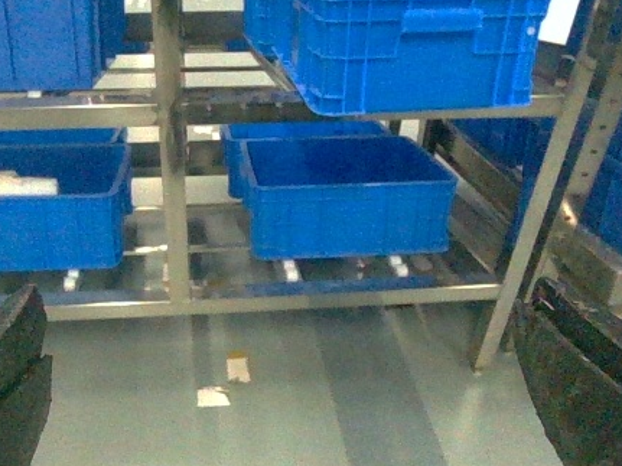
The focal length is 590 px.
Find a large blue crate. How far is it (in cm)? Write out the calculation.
Pixel: (341, 196)
Edge pixels: (246, 200), (453, 193)
Apparent size = √((453 - 246)² + (200 - 193)²) = 207 px
Real size ≈ 42.0 cm
Distance from the camera = focal length × real size / apparent size = 590 × 42.0 / 207 = 119.7 cm
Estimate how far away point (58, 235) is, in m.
1.141
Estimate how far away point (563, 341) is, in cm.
9.1
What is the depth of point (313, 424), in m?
1.179
